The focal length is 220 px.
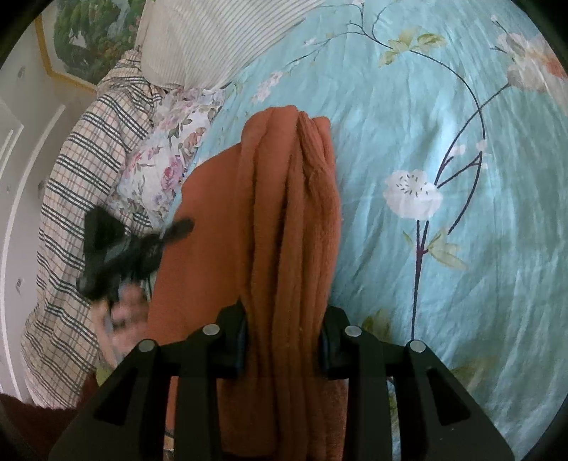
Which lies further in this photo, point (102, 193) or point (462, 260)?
point (102, 193)

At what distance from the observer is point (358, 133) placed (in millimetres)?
139

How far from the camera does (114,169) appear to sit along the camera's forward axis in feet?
1.650

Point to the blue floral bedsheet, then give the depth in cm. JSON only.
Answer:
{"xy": [444, 248], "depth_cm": 7.7}

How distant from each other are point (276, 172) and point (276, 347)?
89 mm

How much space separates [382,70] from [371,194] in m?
0.128

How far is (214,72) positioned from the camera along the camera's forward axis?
0.445m

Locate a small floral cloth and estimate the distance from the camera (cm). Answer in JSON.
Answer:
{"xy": [167, 160], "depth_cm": 51.0}

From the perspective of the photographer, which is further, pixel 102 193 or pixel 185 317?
pixel 102 193

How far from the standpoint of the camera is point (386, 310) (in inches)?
3.51

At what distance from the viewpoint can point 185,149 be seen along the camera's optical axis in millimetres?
507

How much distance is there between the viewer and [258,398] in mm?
83

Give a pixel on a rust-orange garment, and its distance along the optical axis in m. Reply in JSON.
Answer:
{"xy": [284, 220], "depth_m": 0.108}

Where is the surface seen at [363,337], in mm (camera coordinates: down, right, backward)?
(42, 33, -75)

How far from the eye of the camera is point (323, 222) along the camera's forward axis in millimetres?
103

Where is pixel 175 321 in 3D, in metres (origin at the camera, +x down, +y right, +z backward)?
(0.072, -0.087, -0.151)

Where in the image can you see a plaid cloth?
(82, 170)

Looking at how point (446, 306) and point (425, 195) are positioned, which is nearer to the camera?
point (446, 306)

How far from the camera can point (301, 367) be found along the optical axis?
86 mm

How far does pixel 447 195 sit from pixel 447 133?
0.145 feet

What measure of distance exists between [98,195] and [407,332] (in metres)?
0.724
